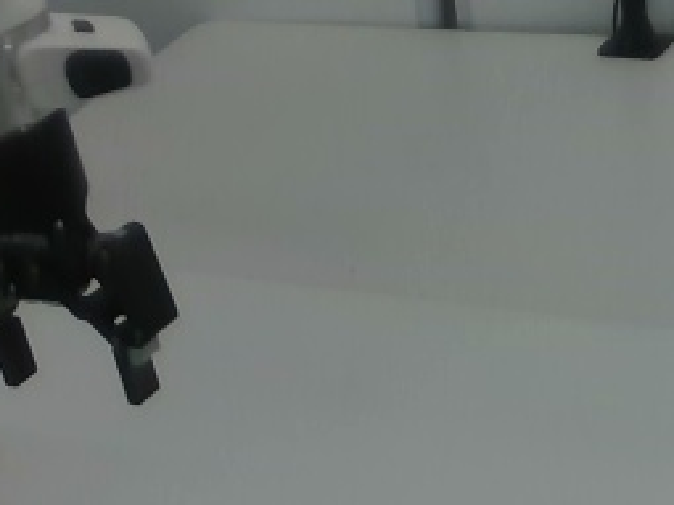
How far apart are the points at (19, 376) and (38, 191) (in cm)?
15.1
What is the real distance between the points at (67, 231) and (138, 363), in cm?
8.3
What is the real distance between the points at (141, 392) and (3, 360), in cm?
9.6
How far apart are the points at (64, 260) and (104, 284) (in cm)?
3.4
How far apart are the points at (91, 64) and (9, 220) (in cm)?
9.2
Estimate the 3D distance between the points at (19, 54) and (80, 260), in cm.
11.6
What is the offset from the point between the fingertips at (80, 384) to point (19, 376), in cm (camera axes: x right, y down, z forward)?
-3.9, -0.5, 1.8
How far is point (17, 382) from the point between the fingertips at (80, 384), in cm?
4.4
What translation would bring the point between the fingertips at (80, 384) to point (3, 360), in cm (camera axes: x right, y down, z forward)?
-4.5, -1.4, 0.5
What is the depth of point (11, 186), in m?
0.82
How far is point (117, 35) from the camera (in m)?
0.82
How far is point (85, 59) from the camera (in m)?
0.81
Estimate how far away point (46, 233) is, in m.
0.85
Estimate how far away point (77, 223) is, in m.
0.85
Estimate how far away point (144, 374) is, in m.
0.88
